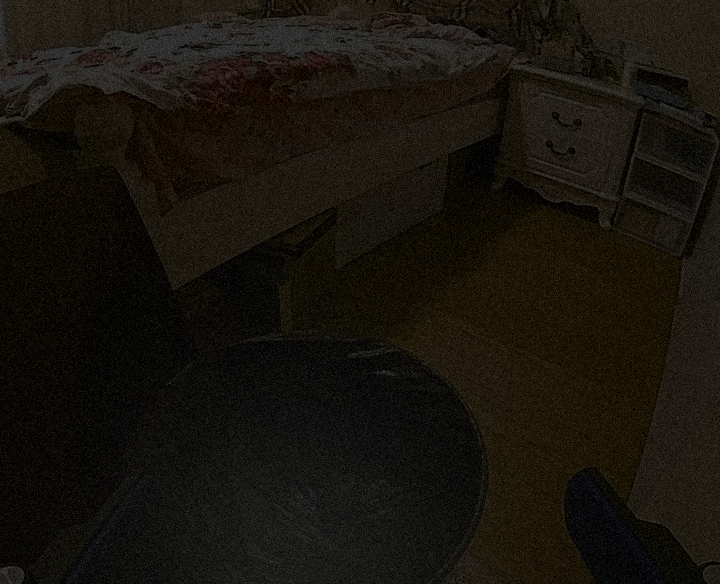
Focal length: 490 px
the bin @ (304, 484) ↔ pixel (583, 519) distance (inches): 15
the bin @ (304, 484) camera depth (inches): 17
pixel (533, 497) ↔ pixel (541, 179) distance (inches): 55
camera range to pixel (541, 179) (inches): 72
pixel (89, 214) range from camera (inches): 14
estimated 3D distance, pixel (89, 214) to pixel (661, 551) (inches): 16
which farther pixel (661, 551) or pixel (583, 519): pixel (583, 519)
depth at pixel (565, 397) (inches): 40
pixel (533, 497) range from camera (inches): 31
